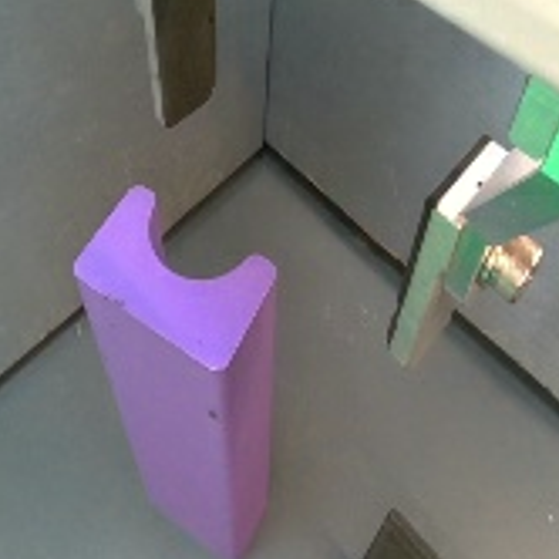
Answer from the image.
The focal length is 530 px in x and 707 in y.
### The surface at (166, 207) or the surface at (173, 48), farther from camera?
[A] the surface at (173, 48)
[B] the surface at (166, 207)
B

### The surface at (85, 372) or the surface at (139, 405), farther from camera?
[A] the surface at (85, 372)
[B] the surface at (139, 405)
A

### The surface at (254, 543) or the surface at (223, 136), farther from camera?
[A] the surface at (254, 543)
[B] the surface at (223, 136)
B

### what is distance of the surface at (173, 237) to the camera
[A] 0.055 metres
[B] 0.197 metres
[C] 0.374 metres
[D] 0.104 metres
C

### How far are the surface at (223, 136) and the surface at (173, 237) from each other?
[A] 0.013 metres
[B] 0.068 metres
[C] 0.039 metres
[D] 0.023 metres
B

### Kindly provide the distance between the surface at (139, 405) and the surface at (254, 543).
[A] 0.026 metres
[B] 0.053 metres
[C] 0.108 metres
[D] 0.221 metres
C

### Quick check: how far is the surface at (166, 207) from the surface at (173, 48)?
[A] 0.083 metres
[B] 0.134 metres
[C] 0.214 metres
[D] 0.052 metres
C

